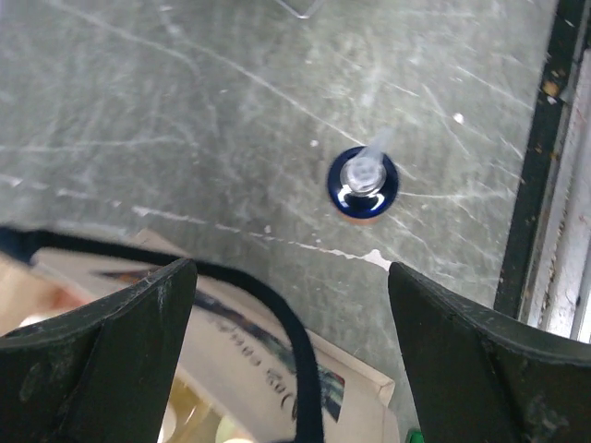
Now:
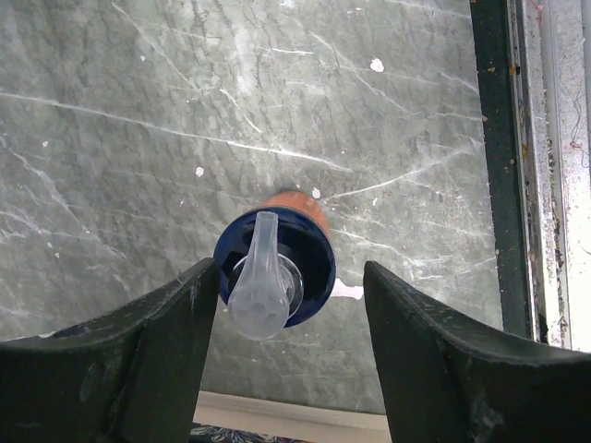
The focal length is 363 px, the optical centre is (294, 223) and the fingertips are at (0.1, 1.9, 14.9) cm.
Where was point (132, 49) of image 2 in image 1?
[304, 54]
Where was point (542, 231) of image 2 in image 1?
[540, 274]
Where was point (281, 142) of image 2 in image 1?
[375, 144]
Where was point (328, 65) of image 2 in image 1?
[426, 107]
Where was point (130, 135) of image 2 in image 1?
[279, 104]
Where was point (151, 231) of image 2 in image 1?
[265, 170]
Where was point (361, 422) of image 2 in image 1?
[355, 365]
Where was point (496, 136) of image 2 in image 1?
[527, 196]
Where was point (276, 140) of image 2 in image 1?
[373, 142]
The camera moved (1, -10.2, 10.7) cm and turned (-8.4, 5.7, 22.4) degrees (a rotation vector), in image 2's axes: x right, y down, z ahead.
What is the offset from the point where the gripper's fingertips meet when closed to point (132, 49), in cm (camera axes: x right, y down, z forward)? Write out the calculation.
In image 1: (304, 54)
Lens distortion: small
Without the rotation = (304, 54) rotated by (8.4, -5.7, -22.4) degrees = (185, 0)
Shift in x = 185 - 132 = 53 px
Pixels from centre = 185 - 294 = -109 px
Depth = (focal length * move right - pixels from centre * move ahead) / shift = (363 * 1 - (-109) * 10.7) / 53 = (363 - (-1166.3)) / 53 = 1529.3 / 53 = 28.9 cm
Right of the camera: about -13.1 cm
Down from the camera: about -14.1 cm
Offset = (right, down, depth) - fingertips = (-13.1, -14.1, 28.9) - (0.1, 1.9, 14.9) = (-13.2, -16.0, 14.0) cm
Between the fingers? no
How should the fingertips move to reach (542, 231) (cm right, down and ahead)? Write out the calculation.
In image 1: (540, 274)
Lens distortion: small
Without the rotation = (540, 274) rotated by (8.4, -5.7, -22.4) degrees = (484, 135)
Shift in y = 135 - 231 = -96 px
Pixels from centre = 135 - 223 = -88 px
Depth = (focal length * move down - pixels from centre * move ahead) / shift = (363 * (-10.2) - (-88) * 10.7) / (-96) = (-3702.6 - (-941.6)) / (-96) = -2761 / (-96) = 28.8 cm
Right of the camera: about 19.9 cm
Down from the camera: about 0.6 cm
Offset = (right, down, depth) - fingertips = (19.9, 0.6, 28.8) - (0.1, 1.9, 14.9) = (19.8, -1.3, 13.9) cm
Between the fingers? no
